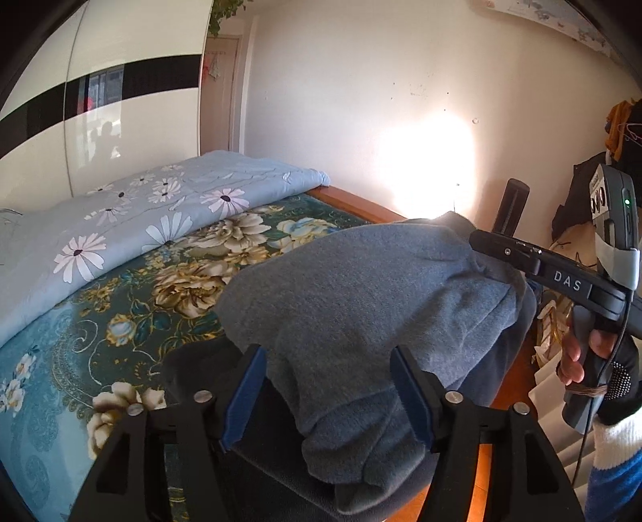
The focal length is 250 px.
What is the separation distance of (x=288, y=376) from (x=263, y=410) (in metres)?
0.041

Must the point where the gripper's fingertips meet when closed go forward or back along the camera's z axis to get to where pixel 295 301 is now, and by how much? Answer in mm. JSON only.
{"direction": "forward", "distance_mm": 19}

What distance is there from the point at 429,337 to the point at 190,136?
2007mm

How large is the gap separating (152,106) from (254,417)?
194.1 centimetres

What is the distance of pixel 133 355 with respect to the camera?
29.5cm

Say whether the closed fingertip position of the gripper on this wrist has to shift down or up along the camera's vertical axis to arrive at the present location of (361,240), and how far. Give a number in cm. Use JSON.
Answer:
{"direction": "up", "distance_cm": 6.9}

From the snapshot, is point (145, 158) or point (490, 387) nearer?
point (490, 387)

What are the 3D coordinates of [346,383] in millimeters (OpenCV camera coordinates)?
(10, 48, 110)

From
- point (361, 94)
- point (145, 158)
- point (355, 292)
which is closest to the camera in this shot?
point (355, 292)

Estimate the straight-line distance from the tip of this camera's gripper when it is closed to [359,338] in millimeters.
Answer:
23

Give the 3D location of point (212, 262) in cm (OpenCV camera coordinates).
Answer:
(-25.2, -4.5, 50.5)

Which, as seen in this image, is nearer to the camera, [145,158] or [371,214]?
[371,214]

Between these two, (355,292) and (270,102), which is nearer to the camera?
(355,292)

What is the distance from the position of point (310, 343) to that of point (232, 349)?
3.54 inches

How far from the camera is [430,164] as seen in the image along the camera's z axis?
152.3cm

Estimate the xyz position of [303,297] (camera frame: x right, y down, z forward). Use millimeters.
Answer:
(-14, 10, 152)

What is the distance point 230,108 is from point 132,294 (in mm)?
3574

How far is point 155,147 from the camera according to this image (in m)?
1.240

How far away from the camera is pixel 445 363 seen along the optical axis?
0.145 m

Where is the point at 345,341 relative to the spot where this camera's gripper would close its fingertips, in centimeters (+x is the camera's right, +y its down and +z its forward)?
(1.1, -0.2, 0.3)

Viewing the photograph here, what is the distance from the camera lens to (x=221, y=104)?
101.85 inches

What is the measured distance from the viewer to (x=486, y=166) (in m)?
1.247

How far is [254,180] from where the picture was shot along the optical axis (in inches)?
29.32

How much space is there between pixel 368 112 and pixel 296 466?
7.148 feet

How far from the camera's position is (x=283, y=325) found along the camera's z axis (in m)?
0.141

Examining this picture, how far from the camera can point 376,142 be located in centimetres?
174.6

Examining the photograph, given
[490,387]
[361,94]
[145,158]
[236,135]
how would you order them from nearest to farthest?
[490,387] < [145,158] < [361,94] < [236,135]
